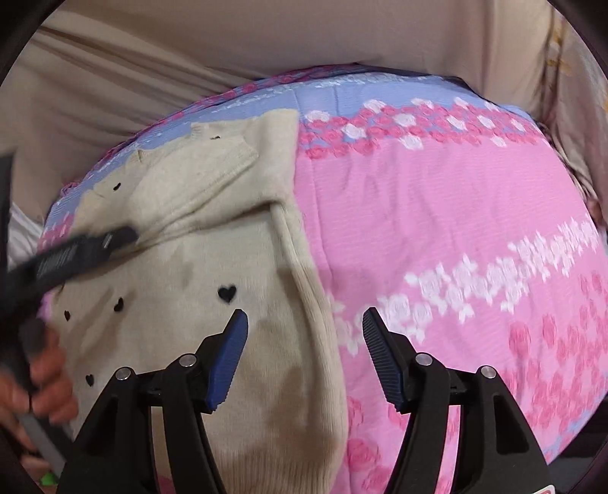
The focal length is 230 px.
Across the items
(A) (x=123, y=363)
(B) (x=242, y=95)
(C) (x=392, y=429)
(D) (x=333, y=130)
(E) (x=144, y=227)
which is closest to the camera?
(C) (x=392, y=429)

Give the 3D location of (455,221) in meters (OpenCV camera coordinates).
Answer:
(0.167, -0.038, 0.221)

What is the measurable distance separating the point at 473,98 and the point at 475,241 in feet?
1.248

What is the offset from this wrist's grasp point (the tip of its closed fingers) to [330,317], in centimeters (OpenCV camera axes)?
(1.9, 1.3, 5.3)

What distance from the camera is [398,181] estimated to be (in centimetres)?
25.5

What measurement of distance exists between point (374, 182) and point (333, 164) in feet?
0.189

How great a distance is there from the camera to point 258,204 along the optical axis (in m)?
0.237

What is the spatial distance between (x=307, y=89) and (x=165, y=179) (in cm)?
31.1

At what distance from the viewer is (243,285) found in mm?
211

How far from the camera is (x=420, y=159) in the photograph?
0.268 m

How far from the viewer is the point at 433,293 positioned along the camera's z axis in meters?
0.192

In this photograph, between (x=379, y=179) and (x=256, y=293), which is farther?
(x=379, y=179)

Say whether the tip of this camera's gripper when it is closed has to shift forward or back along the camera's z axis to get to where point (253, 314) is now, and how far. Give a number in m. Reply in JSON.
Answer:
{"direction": "forward", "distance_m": 0.069}

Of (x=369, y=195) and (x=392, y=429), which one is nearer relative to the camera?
(x=392, y=429)

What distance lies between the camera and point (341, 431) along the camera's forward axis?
138 millimetres

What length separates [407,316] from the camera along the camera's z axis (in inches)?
7.41

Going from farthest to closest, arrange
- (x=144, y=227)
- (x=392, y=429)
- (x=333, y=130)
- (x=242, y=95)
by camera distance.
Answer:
1. (x=242, y=95)
2. (x=333, y=130)
3. (x=144, y=227)
4. (x=392, y=429)

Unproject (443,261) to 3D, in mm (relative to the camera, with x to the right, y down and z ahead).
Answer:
(136, 6, 204)

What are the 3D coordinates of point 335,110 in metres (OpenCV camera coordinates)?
(0.050, -0.243, 0.338)

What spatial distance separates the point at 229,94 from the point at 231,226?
0.408 meters

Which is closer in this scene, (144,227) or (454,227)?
(454,227)

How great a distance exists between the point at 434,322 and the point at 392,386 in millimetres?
139

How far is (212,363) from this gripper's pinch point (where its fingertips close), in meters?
0.065

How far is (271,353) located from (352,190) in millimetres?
190

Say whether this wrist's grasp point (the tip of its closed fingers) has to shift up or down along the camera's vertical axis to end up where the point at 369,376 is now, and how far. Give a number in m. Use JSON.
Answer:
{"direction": "down", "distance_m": 0.064}

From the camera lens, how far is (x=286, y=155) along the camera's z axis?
0.263m

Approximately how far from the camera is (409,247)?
0.216m
